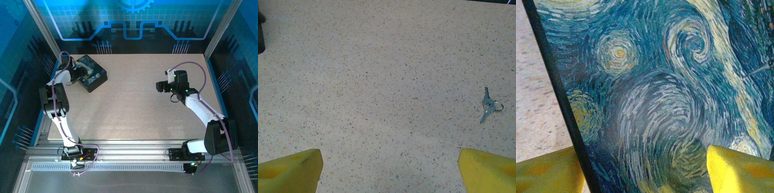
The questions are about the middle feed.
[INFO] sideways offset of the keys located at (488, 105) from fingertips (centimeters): right by 16.0
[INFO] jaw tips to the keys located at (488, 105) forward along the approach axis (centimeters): 15.3
